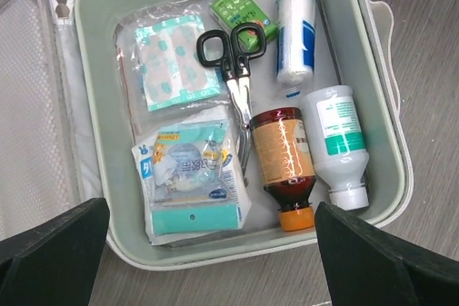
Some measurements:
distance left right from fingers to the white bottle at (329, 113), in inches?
3.6 in to the right
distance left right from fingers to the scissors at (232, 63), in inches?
0.6 in to the right
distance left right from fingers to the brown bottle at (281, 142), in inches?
2.2 in to the right
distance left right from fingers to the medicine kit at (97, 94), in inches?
3.7 in to the left
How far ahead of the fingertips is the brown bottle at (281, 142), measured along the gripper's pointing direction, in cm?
11.7 cm
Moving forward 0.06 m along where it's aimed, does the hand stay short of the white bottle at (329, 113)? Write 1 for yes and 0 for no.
1
